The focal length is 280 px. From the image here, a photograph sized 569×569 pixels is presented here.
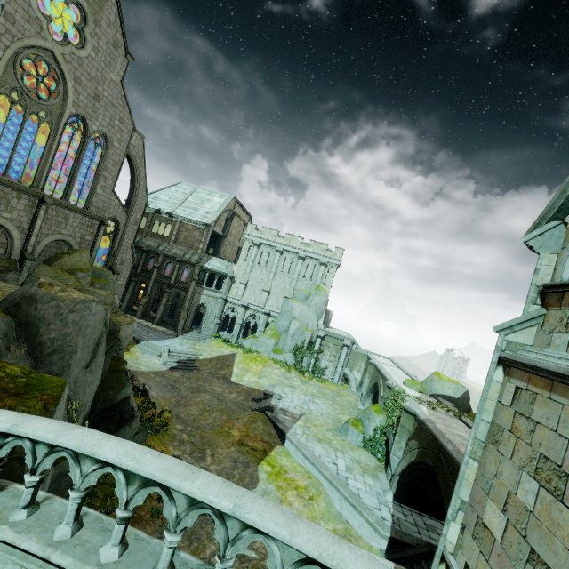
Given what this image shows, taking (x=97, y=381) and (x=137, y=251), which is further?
(x=137, y=251)

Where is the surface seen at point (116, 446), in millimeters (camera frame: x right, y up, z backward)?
(-2107, -2040, -3576)

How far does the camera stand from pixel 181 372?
27.2 m

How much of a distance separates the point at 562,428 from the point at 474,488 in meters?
2.63

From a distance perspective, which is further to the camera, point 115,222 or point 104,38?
point 115,222

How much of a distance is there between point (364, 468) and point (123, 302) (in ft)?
111

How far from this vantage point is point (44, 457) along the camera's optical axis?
12.0 ft

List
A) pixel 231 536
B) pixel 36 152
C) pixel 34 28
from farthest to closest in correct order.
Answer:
pixel 36 152 > pixel 34 28 > pixel 231 536

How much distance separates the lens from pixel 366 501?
14969mm

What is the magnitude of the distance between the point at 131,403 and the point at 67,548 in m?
12.1

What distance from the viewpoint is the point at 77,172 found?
23547 millimetres

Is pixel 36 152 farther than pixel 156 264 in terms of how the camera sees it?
No

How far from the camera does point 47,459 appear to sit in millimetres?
3697

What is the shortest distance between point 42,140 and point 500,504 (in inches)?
1605

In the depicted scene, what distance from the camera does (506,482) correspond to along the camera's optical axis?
5.32 metres

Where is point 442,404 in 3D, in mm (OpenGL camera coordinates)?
(10868, -8235, -19594)

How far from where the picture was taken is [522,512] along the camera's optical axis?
4.80 meters

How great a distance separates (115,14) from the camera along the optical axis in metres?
22.8

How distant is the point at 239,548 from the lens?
3.25 meters

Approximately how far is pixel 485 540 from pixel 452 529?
105cm

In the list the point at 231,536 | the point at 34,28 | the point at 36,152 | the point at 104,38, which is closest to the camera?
the point at 231,536

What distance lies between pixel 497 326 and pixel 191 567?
7.20 meters

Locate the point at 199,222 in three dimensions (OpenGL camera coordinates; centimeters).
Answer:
(-1144, 833, -3834)
